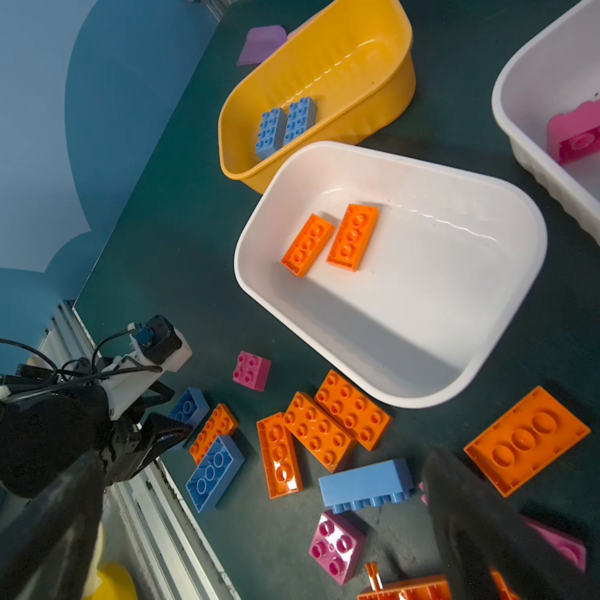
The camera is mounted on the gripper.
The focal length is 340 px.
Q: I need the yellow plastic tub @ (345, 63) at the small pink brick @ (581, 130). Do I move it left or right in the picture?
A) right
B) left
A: A
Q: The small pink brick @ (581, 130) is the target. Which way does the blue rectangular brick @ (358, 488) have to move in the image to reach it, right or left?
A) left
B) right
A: B
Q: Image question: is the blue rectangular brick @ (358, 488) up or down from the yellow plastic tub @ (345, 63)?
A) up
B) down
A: B
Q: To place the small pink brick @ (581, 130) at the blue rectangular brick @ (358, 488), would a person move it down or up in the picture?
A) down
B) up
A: A
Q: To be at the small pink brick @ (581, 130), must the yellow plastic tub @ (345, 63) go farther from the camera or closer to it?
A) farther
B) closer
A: B
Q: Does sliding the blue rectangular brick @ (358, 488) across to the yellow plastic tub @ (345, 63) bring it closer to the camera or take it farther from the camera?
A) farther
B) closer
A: A
